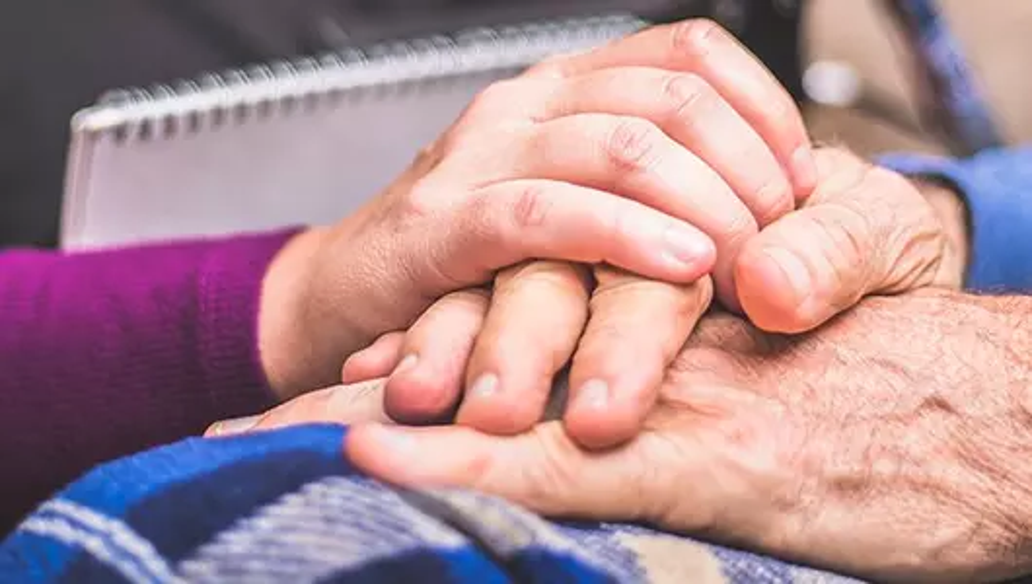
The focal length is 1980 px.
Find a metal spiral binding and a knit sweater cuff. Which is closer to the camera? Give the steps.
Metal spiral binding: at (339, 76), depth ≈ 73.8 cm
Knit sweater cuff: at (234, 322), depth ≈ 64.6 cm
Comparison: 64.6 < 73.8
Closer to the camera: knit sweater cuff
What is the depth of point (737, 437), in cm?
50.4
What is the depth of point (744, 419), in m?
0.510
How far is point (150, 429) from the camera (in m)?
0.650
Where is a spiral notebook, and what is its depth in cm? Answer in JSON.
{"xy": [283, 133], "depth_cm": 72.7}
